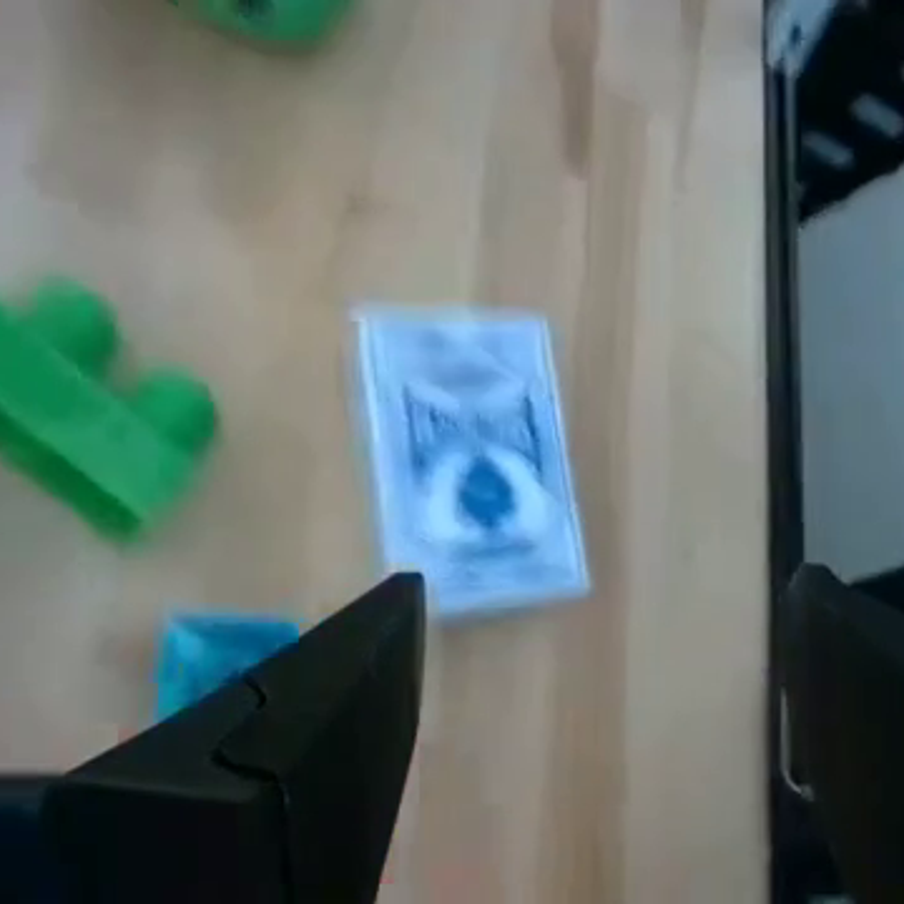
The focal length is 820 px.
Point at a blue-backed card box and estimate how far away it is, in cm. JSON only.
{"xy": [468, 463], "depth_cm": 24.5}
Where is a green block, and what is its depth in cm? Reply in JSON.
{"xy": [69, 400], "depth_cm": 18.3}
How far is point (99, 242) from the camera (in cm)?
22.3
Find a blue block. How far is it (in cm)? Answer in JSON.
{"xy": [219, 659], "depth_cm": 19.6}
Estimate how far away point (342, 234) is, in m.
0.262
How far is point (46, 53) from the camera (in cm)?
22.7
